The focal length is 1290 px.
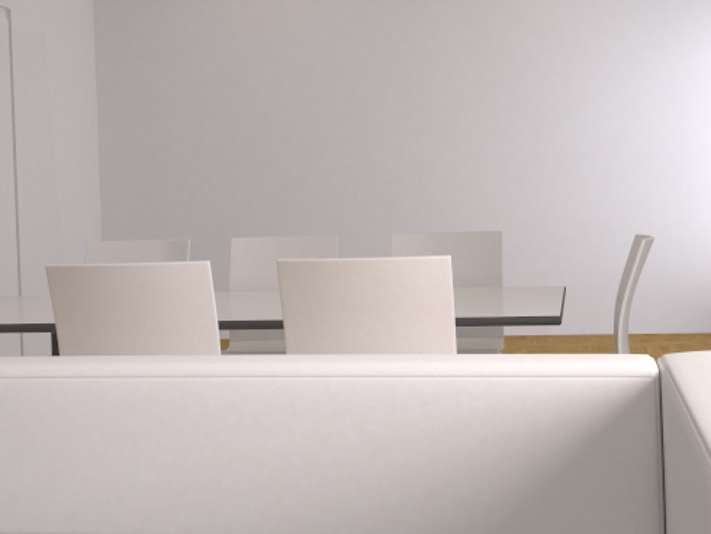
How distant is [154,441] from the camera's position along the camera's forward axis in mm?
1816

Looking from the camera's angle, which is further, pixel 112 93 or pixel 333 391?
pixel 112 93

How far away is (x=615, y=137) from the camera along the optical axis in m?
9.58

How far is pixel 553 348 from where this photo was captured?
888 centimetres

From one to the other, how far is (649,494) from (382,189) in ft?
27.1

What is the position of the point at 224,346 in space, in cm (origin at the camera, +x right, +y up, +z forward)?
(-99, -59, 970)

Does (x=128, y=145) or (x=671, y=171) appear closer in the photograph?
(x=671, y=171)

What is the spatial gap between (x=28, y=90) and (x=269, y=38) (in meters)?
1.98

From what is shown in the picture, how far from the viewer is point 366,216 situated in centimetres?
994

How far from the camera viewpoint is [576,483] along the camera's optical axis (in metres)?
1.71

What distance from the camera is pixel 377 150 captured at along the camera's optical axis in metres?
9.89

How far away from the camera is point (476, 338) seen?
17.7 ft

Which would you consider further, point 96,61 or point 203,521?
point 96,61

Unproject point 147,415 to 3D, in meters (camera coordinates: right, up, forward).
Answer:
(-0.29, -0.21, 1.82)

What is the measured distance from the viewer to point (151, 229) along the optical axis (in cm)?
1024

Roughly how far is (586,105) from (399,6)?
1.61 metres

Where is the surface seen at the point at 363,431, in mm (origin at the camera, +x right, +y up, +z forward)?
(11, -225, 1766)

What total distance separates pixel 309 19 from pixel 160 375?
27.4 feet

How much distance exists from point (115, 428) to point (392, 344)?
5.61ft

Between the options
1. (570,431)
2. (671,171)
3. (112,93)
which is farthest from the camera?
(112,93)

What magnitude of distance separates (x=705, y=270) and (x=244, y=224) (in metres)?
3.54

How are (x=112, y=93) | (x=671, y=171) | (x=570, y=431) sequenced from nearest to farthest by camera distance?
(x=570, y=431) < (x=671, y=171) < (x=112, y=93)

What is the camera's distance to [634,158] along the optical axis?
956 centimetres
